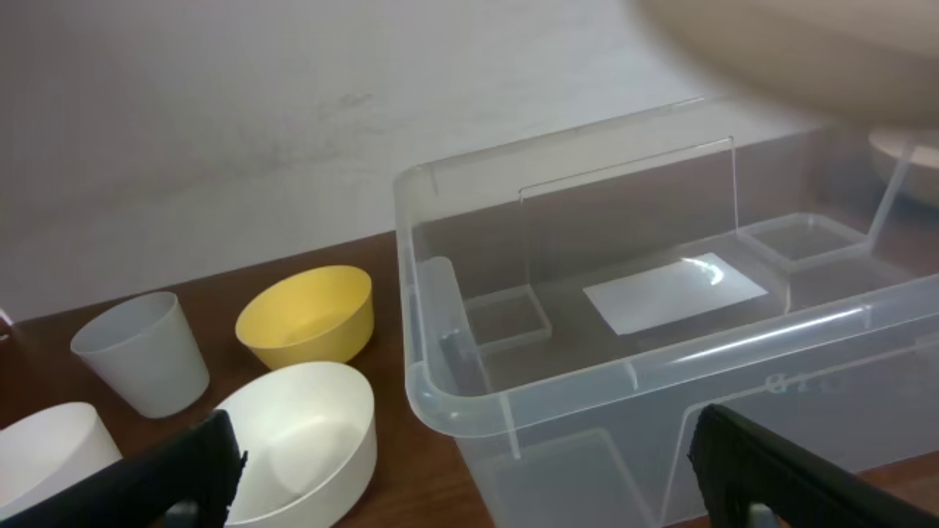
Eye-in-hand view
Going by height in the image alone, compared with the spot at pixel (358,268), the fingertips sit lower.
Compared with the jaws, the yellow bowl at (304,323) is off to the left.
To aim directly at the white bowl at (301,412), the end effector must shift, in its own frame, down.
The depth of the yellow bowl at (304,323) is 44.4 cm.
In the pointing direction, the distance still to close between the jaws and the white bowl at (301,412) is 18.7 cm.
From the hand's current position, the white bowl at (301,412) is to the left.
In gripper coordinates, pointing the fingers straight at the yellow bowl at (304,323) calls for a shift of 15.6 cm to the left and 17.2 cm down.
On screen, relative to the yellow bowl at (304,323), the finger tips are lower.
